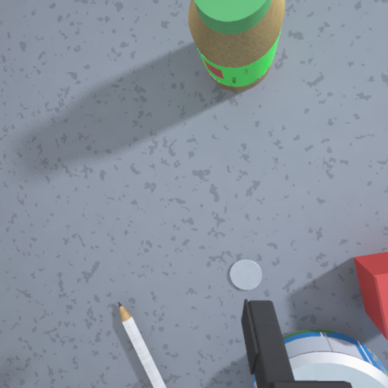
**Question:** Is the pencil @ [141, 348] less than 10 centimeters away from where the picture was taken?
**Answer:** no

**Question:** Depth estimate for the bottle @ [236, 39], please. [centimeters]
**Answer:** about 13.9 centimeters

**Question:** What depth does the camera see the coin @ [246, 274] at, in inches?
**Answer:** about 9.0 inches

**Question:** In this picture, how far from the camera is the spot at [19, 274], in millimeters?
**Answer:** about 258 millimeters

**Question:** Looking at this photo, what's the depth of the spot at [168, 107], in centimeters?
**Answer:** about 22.7 centimeters

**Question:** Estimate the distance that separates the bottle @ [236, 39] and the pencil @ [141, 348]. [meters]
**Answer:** about 0.208 meters

